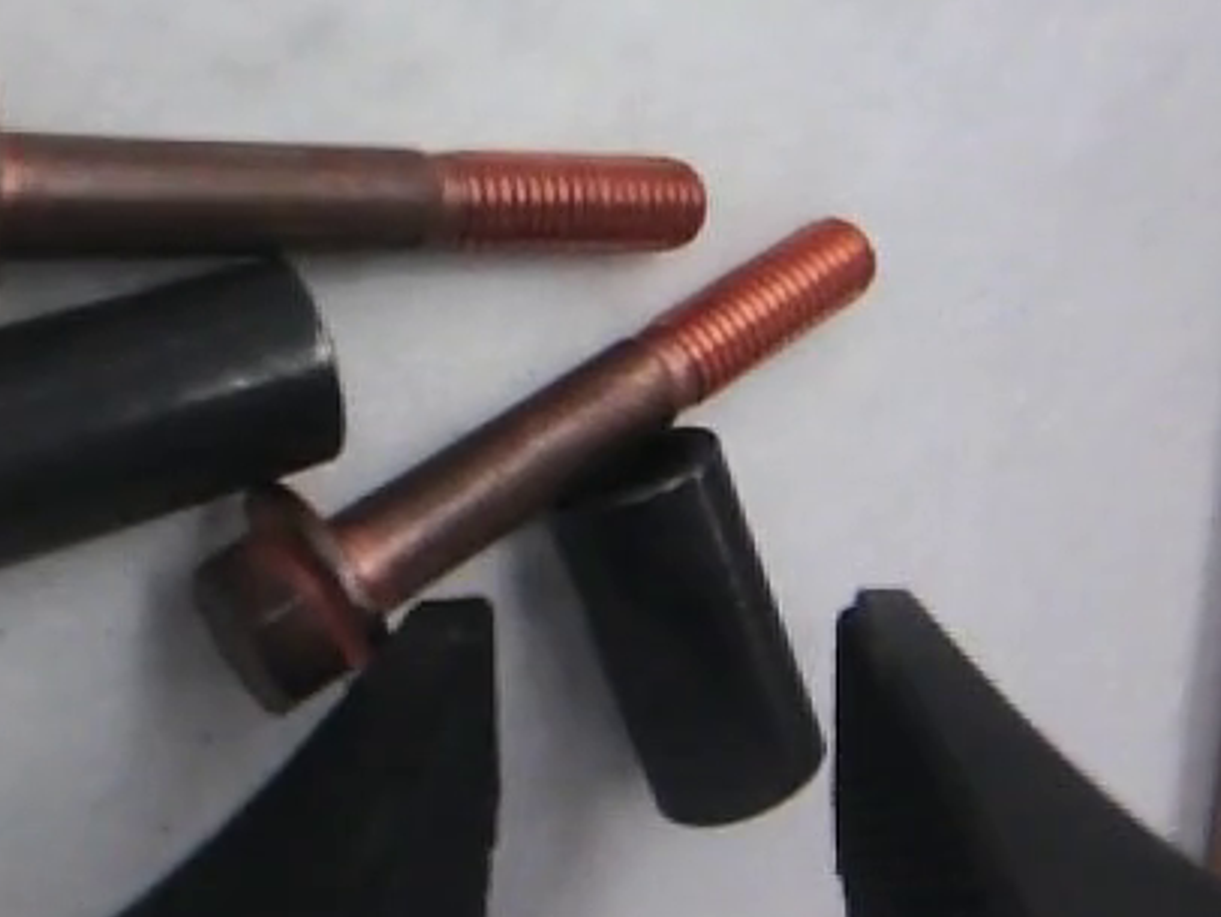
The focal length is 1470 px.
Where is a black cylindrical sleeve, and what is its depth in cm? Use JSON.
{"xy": [687, 620], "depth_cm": 13.1}
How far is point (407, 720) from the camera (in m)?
0.10
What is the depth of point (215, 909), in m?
0.08
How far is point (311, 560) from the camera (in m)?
0.12
